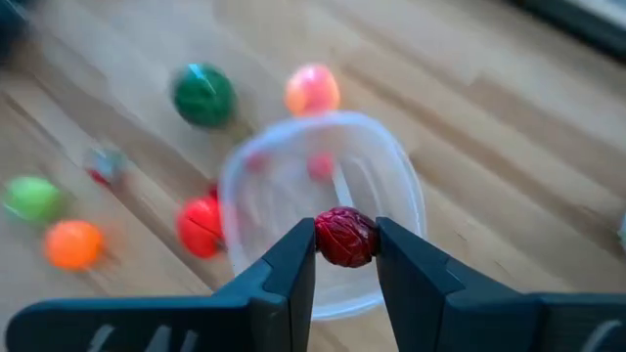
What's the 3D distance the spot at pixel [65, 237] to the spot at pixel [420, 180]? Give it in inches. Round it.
15in

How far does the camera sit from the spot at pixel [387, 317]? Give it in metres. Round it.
0.30m

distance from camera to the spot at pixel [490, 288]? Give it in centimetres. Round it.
6cm

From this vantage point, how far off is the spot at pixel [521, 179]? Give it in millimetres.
290mm

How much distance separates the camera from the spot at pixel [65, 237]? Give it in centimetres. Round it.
33cm

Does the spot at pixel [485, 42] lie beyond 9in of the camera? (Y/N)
Y

